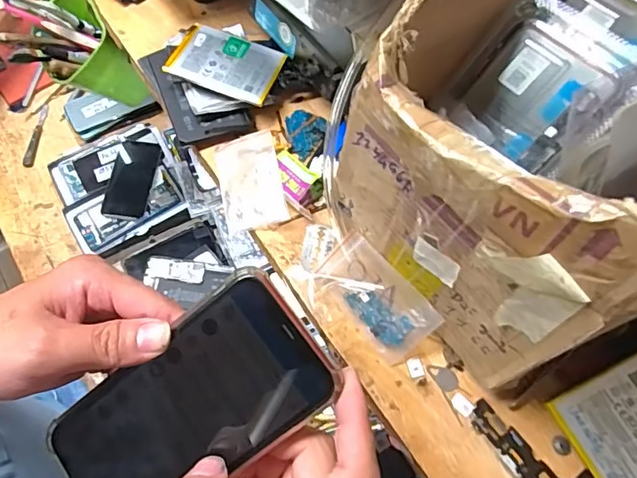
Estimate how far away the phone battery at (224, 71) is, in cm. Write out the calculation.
Endpoints: (177, 44), (275, 81)
Physical span ≈ 9.2 cm
Apparent span = √((275 - 177)² + (81 - 44)²) = 105 px
Focal length ≈ 510 px
Distance from the camera = focal length × physical span / apparent span = 510 × 9.2 / 105 = 44.7 cm
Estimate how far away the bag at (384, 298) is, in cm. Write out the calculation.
Endpoints: (329, 252), (422, 341)
Physical span ≈ 8.7 cm
Apparent span = √((422 - 329)² + (341 - 252)²) = 129 px
Distance from the camera = focal length × physical span / apparent span = 510 × 8.7 / 129 = 34.4 cm
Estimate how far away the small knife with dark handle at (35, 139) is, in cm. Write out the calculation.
Endpoints: (45, 102), (28, 168)
Physical span ≈ 12.4 cm
Apparent span = √((45 - 28)² + (168 - 102)²) = 68 px
Distance from the camera = focal length × physical span / apparent span = 510 × 12.4 / 68 = 93.0 cm
